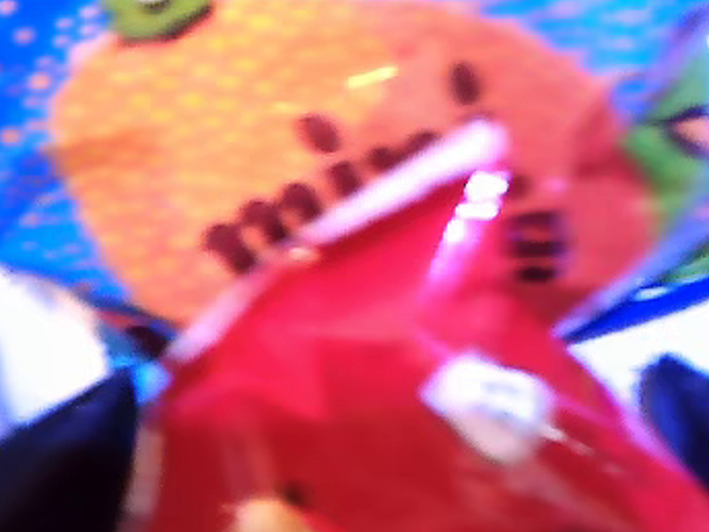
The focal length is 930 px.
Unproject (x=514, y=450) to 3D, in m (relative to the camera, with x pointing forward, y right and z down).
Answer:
(0.086, 0.014, 0.016)

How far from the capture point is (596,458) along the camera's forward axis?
0.085 m

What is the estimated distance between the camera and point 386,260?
0.096 m

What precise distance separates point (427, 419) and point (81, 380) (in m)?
0.092

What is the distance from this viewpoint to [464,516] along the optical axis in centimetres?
8.7

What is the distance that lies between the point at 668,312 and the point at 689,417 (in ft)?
0.088

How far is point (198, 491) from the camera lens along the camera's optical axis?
0.093 meters

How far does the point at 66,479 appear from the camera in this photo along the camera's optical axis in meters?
0.109

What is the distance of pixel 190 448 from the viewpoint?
0.094 meters

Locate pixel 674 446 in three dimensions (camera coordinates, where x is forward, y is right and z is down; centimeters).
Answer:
(12.4, 4.2, 2.3)

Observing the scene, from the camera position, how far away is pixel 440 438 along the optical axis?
0.286 feet

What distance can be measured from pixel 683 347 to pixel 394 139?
0.068m

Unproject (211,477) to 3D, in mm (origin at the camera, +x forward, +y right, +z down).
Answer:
(93, -14, 20)

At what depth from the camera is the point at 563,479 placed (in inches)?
3.36

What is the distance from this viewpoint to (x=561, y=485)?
85 millimetres
